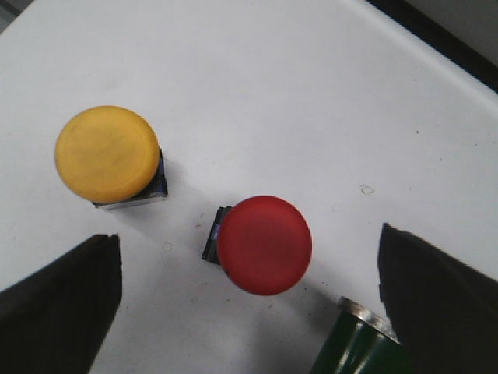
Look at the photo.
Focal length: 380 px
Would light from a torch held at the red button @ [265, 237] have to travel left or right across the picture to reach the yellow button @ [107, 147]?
Left
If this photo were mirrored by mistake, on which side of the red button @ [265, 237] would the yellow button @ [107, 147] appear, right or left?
Right
